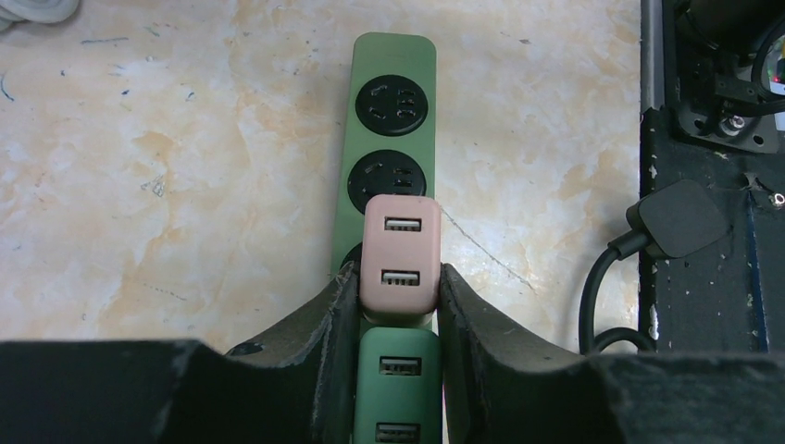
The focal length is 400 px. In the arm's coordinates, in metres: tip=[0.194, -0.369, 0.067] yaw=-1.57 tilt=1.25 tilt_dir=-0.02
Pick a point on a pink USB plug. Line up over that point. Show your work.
Pink USB plug: at (400, 251)
Going straight down, the gripper lands at: (399, 273)
Error right in the picture ≈ -0.002 m
Error up in the picture ≈ 0.002 m
Picture right, in the arm's axes = (cos(yaw), sin(yaw)) = (cos(-1.57), sin(-1.57)) = (0.001, -1.000)
Picture up, in the arm's axes = (-sin(yaw), cos(yaw)) = (1.000, 0.001)
Move = error right × picture right + error up × picture up = -0.002 × (0.001, -1.000) + 0.002 × (1.000, 0.001) = (0.002, 0.002) m
Target = tip + move = (0.194, -0.369) + (0.002, 0.002) = (0.196, -0.367) m
Distance to move = √(0.002² + 0.002²) = 0.003 m
Lined up before the move (within 0.02 m)? 0.003 < 0.02, so yes
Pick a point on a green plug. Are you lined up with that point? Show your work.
Green plug: at (398, 379)
Going straight down, the gripper lands at: (399, 273)
Error right in the picture ≈ -0.002 m
Error up in the picture ≈ -0.037 m
Picture right, in the arm's axes = (cos(yaw), sin(yaw)) = (cos(-1.57), sin(-1.57)) = (0.001, -1.000)
Picture up, in the arm's axes = (-sin(yaw), cos(yaw)) = (1.000, 0.001)
Move = error right × picture right + error up × picture up = -0.002 × (0.001, -1.000) + (-0.037) × (1.000, 0.001) = (-0.037, 0.002) m
Target = tip + move = (0.194, -0.369) + (-0.037, 0.002) = (0.157, -0.367) m
Distance to move = √((-0.037)² + 0.002²) = 0.037 m
Lined up (within 0.02 m)? 0.037 ≥ 0.02, so no
